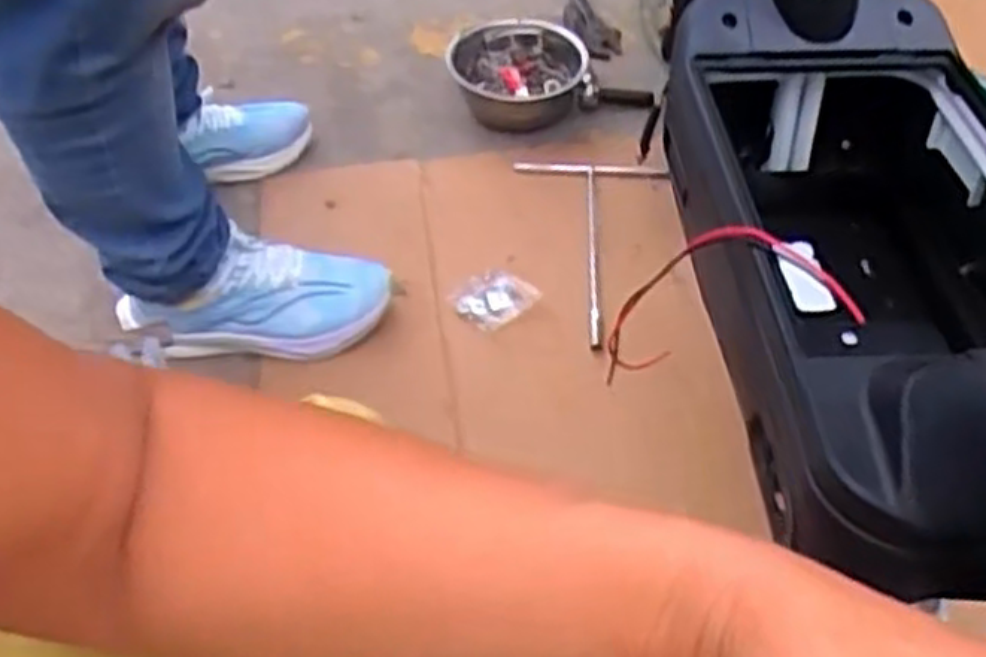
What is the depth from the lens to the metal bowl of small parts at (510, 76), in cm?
140.6
